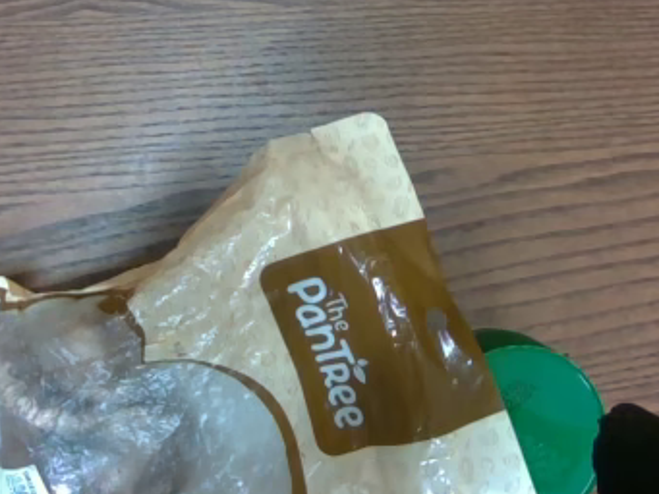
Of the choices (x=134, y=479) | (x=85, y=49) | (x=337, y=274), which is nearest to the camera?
(x=337, y=274)

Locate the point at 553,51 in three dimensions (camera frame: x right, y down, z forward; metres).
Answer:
(0.105, -0.093, 0.295)

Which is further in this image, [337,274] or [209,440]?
[209,440]

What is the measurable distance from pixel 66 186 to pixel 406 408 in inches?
6.59

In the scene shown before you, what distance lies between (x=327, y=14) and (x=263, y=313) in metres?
0.142

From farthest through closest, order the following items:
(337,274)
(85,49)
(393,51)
(393,51), (85,49), (337,274)

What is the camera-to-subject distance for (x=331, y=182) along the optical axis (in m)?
0.212

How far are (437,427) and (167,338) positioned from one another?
9.5cm

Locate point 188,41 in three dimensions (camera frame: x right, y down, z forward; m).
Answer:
(-0.062, -0.090, 0.266)

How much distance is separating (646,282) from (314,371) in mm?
186

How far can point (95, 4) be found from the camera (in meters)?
0.258

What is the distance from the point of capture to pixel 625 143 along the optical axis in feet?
0.999

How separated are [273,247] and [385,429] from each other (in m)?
0.070

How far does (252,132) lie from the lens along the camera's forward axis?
27.4 centimetres

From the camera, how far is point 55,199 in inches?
10.33

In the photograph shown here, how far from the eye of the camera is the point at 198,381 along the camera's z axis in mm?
226

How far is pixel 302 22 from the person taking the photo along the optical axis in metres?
0.274

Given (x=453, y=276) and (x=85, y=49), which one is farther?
(x=453, y=276)

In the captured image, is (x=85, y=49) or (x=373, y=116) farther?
(x=85, y=49)

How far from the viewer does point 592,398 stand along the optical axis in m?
0.220

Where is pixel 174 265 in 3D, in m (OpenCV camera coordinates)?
(-0.052, 0.006, 0.210)

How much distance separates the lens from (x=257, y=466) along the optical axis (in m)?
0.228

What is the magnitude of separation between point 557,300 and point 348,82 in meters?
0.143
